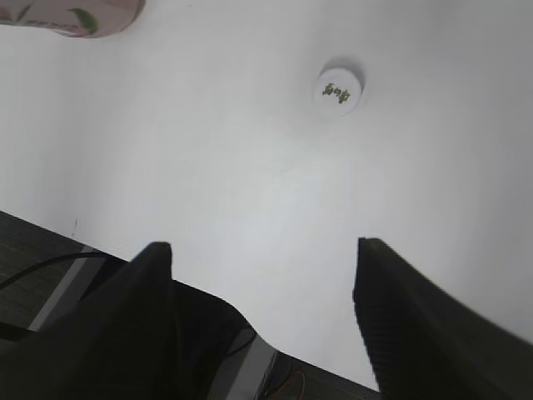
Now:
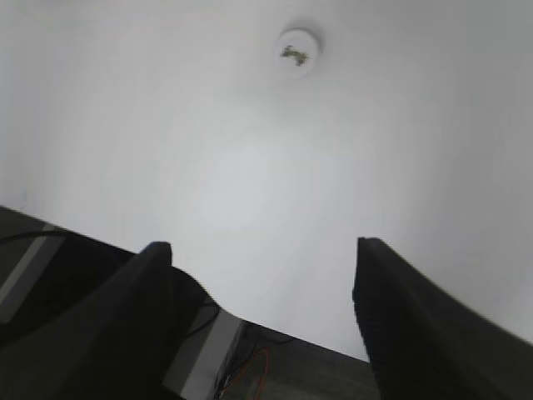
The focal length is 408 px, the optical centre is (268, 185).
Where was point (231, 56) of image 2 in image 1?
[273, 94]
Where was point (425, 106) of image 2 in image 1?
[471, 141]
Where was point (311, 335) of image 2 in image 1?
[351, 370]
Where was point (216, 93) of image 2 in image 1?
[257, 130]
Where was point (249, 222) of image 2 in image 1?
[289, 255]
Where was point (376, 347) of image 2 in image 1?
on the gripper
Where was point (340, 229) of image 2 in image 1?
hidden
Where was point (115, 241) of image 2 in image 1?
hidden
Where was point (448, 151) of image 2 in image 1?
[496, 187]
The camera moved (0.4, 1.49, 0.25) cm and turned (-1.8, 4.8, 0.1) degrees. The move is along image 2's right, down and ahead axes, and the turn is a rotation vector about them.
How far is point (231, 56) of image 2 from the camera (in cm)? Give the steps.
Match in image 1: (273, 94)
Lens distortion: small
Without the rotation = (273, 94) rotated by (1.8, -4.8, -0.1) degrees = (239, 80)
Parallax in y = 80 − 56 = 24 px
Pixels from centre = 80 − 185 = -105 px
Depth = (focal length × move down − pixels from centre × move ahead) ÷ parallax = (408 × 1.49 − (-105) × 0.25) ÷ 24 = (607.92 − (-26.25)) ÷ 24 = 634.17 ÷ 24 = 26.4 cm
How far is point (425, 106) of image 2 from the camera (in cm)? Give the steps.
Match in image 1: (471, 141)
Lens distortion: small
Without the rotation = (471, 141) rotated by (1.8, -4.8, -0.1) degrees = (431, 130)
Parallax in y = 130 − 106 = 24 px
Pixels from centre = 130 − 185 = -55 px
Depth = (focal length × move down − pixels from centre × move ahead) ÷ parallax = (408 × 1.49 − (-55) × 0.25) ÷ 24 = (607.92 − (-13.75)) ÷ 24 = 621.67 ÷ 24 = 25.9 cm
